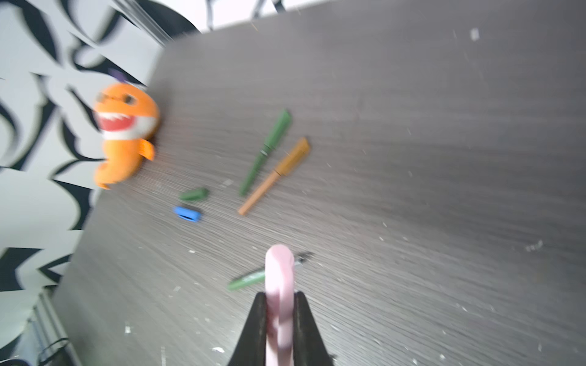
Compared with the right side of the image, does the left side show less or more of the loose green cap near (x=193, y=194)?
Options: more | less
more
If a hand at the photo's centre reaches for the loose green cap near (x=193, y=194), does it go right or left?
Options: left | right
left
